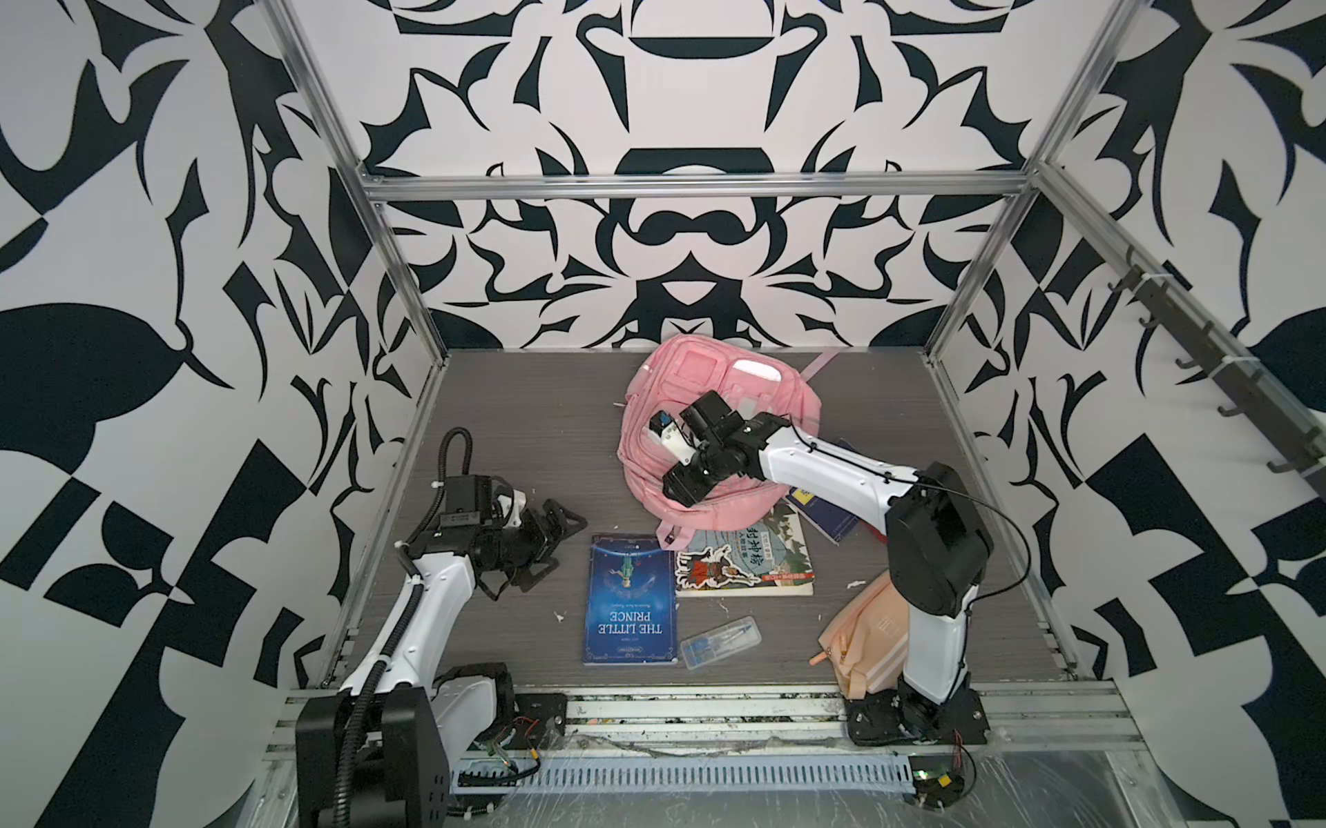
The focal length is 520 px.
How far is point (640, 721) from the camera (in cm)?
76.6
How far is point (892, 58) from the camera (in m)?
0.821
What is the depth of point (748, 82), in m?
0.839
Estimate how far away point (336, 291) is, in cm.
92.5
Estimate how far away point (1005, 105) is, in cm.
87.8
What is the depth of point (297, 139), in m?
0.812
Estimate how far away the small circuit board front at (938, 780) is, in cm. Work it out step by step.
Edge pixels: (913, 780), (963, 780)
Real span ~ 6.6 cm
Span in pixels = 963 - 913 = 50 px
Depth = focal length * real span / span in pixels = 520 * 6.6 / 50 = 68.6 cm
